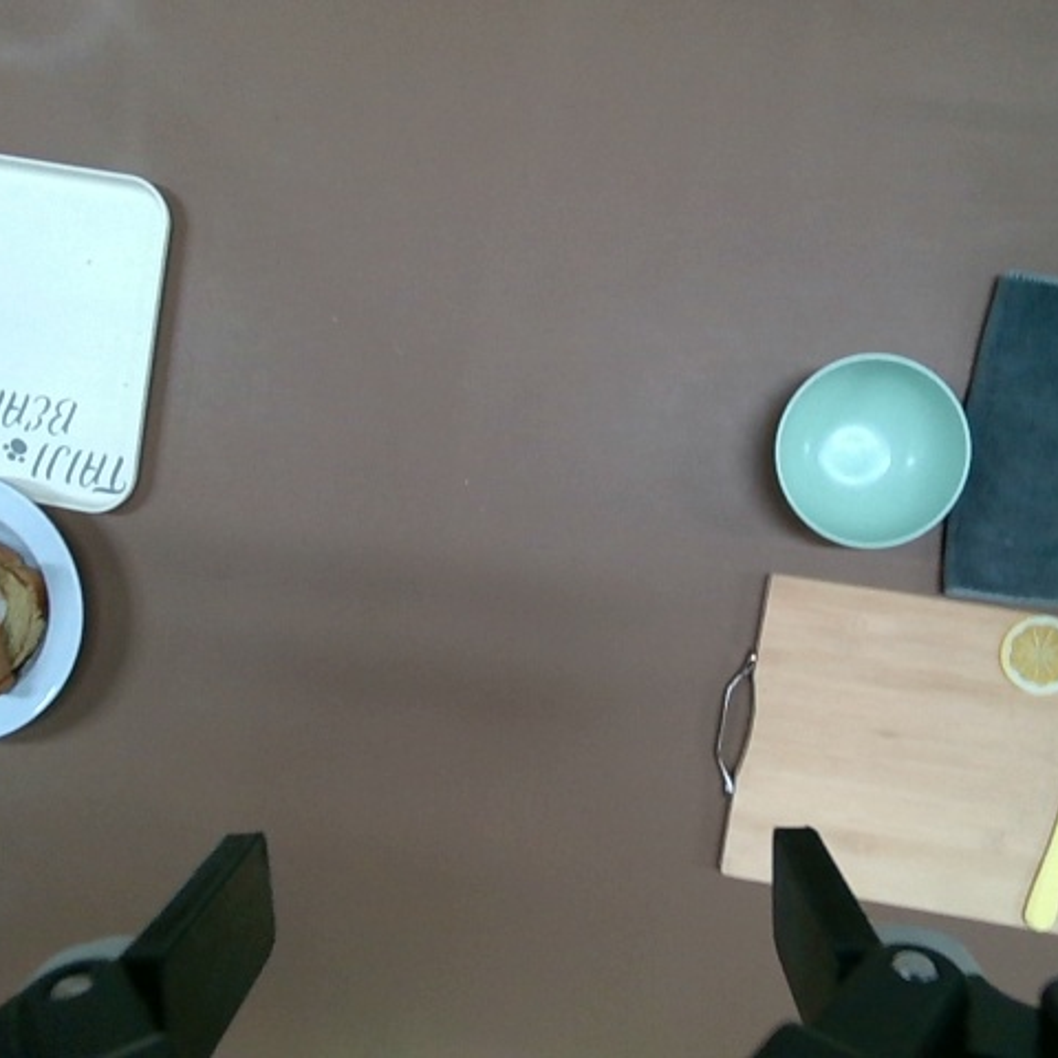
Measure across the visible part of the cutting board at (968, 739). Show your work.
Real size ≈ 23.7 cm
Edge pixels: (939, 912), (992, 606)
Size in pixels = √((992 - 939)² + (912 - 606)²) = 311 px
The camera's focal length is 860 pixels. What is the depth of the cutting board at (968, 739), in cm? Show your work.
Depth = focal length · real size / size in pixels = 860 · 23.7 / 311 = 65.5 cm
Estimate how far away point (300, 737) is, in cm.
68.1
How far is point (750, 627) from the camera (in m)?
0.65
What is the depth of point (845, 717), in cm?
64.0
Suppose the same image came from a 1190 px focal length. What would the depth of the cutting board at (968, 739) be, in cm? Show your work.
Depth = focal length · real size / size in pixels = 1190 · 23.7 / 311 = 90.7 cm
